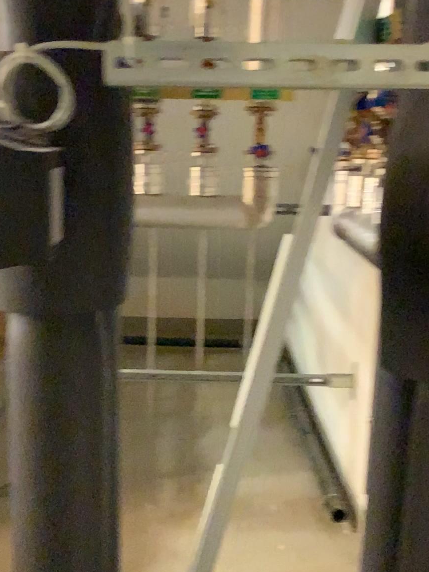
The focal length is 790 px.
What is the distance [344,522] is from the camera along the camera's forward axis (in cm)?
322

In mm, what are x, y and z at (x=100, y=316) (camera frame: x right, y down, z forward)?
(-178, 49, 1238)

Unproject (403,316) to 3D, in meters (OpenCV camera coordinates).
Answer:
(0.27, 0.04, 1.14)

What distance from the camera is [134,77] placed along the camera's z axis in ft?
3.18

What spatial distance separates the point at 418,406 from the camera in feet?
3.90

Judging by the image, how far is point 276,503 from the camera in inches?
131

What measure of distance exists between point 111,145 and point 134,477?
105 inches

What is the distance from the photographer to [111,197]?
1111mm

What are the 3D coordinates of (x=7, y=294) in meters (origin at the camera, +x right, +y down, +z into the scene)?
(-0.27, 0.01, 1.02)

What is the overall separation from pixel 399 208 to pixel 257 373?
107 centimetres

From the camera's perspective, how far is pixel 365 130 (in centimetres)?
207

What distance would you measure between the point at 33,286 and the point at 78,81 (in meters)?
0.27

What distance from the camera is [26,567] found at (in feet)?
3.95

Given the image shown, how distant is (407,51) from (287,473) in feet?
9.36

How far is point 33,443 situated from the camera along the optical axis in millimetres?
1166

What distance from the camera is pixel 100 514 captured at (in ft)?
4.15
